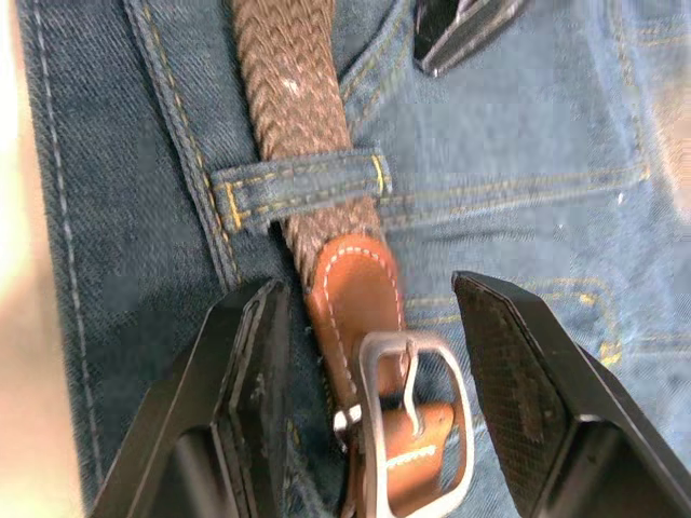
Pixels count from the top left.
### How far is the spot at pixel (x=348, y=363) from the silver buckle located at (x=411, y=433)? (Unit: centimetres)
about 2.1 cm

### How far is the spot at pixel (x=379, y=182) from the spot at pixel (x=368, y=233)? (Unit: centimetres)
about 1.6 cm

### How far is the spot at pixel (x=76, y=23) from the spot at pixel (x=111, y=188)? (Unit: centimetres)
about 3.5 cm

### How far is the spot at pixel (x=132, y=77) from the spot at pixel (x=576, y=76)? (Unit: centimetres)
about 18.5 cm

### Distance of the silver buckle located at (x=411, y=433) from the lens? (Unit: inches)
about 3.8 in

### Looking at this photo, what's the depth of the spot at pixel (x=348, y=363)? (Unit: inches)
about 3.8 in

